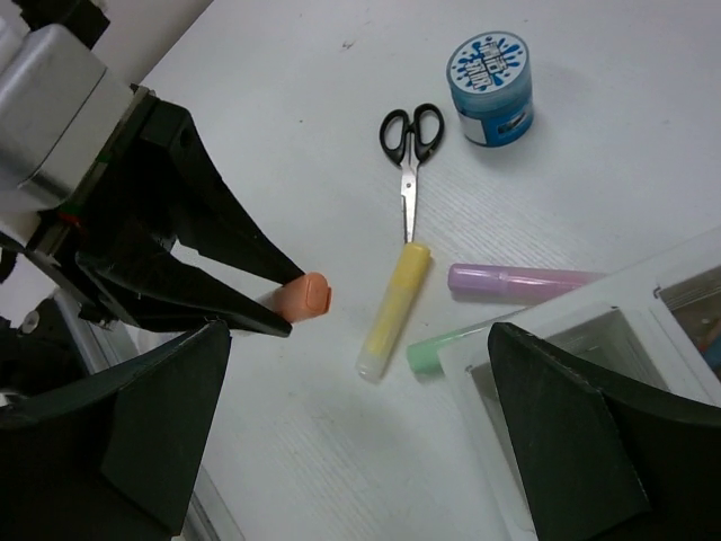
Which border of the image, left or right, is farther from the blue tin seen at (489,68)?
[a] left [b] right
a
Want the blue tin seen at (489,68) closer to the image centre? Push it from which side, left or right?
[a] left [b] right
b
